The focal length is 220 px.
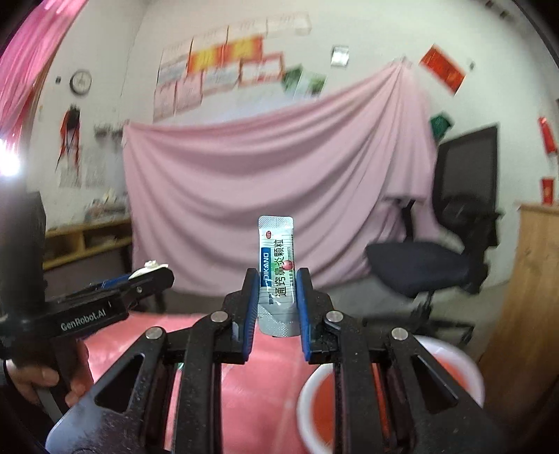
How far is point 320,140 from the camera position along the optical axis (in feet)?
3.293

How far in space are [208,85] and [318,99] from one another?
2.242 ft

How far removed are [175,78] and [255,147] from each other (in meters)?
0.866

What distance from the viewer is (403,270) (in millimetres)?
555

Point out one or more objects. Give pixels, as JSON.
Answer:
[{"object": "white-rimmed orange bin", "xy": [464, 363]}]

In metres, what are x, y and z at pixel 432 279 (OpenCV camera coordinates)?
(0.425, 0.155, 0.455)

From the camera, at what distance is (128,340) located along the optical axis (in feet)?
0.980

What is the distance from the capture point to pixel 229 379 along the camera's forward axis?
24.3 centimetres

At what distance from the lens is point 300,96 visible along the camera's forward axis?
40.36 inches

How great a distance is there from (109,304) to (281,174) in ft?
3.328

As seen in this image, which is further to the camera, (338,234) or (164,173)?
(164,173)

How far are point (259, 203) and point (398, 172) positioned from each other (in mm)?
725

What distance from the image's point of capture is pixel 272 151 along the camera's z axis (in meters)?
1.037

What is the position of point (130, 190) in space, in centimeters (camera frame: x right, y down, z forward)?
(-90.8, -20.1, 110.8)

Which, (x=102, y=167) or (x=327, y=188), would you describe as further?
(x=102, y=167)

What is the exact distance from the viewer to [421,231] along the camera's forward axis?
901 millimetres

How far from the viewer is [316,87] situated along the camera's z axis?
1.003m
